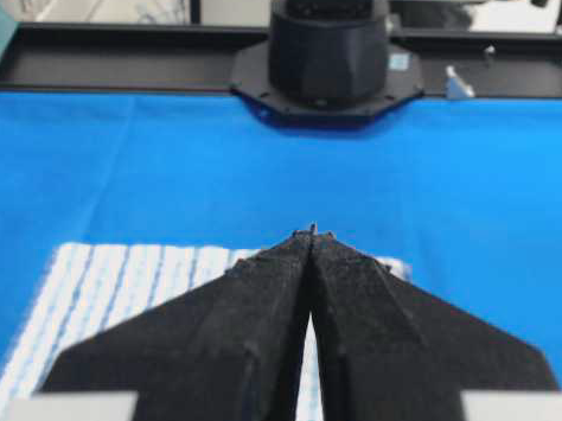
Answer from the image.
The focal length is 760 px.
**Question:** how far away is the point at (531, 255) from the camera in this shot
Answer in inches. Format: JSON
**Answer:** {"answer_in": 23}

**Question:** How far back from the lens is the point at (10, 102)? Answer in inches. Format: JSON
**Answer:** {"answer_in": 33}

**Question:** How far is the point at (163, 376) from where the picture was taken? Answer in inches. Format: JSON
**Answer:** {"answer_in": 3}

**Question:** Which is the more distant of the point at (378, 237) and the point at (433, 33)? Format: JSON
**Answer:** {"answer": "point at (433, 33)"}

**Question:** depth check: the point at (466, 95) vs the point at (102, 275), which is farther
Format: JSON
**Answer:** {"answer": "point at (466, 95)"}

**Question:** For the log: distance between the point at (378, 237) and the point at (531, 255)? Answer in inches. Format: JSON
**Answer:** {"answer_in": 5}

